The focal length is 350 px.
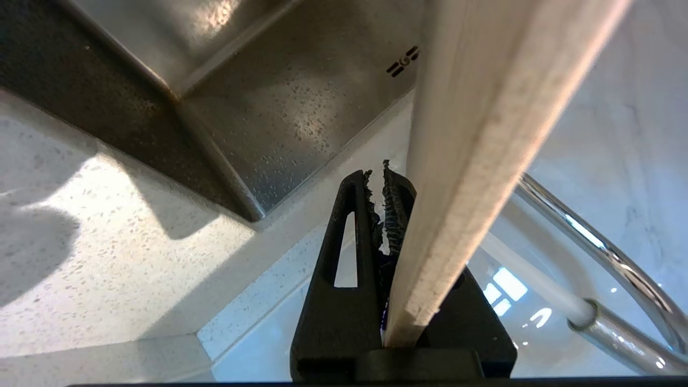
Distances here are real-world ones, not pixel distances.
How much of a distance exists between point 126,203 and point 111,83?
0.438 ft

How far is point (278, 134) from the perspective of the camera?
40.8cm

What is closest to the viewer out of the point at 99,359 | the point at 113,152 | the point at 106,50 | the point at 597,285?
the point at 113,152

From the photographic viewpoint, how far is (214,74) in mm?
436

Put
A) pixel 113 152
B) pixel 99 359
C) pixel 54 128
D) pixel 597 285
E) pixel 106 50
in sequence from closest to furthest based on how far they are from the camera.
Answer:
pixel 54 128
pixel 113 152
pixel 99 359
pixel 106 50
pixel 597 285

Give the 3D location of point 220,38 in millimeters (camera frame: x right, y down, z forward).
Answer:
(-150, -189, 420)

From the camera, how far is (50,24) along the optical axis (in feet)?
0.840

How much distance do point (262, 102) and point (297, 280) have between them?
22.6 cm

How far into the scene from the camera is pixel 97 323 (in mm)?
274

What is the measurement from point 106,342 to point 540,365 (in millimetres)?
455

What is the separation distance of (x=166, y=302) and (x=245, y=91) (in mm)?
254

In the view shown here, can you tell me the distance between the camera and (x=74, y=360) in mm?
275

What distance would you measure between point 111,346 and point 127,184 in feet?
0.665

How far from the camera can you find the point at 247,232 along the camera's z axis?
34.3 cm

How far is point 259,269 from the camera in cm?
43.0

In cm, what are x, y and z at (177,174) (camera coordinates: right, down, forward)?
(-12.6, -1.4, 26.2)

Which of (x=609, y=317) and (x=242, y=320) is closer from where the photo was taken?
(x=609, y=317)

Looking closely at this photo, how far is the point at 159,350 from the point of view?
364 millimetres

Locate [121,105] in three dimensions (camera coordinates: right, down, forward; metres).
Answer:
(-0.172, -0.069, 0.267)

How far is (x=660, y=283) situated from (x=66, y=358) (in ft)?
1.939

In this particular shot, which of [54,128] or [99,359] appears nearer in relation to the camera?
[54,128]

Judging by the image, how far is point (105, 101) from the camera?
239mm

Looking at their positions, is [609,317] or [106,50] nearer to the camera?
[609,317]
